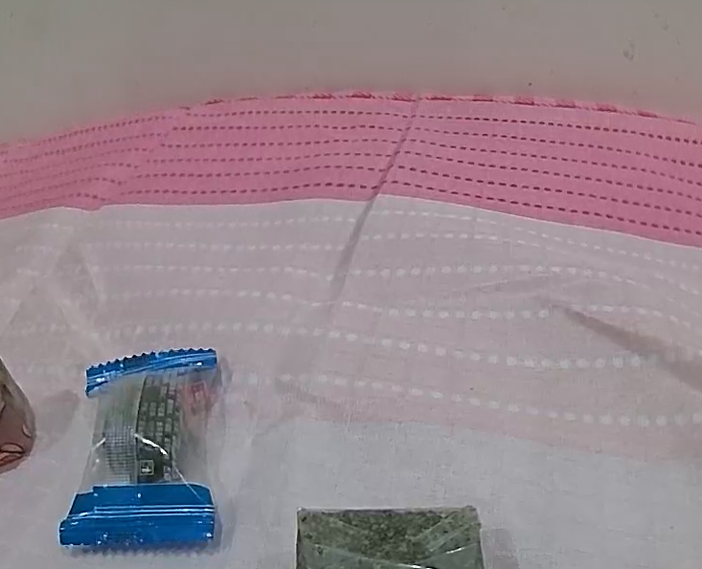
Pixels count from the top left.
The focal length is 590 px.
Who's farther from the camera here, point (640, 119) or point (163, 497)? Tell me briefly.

point (640, 119)

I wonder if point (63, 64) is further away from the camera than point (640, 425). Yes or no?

yes

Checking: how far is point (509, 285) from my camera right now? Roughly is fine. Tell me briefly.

It's roughly 0.20 m from the lens.

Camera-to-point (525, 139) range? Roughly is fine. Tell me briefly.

The depth is 0.31 m.

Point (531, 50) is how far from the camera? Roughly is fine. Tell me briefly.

Looks like 0.34 m.

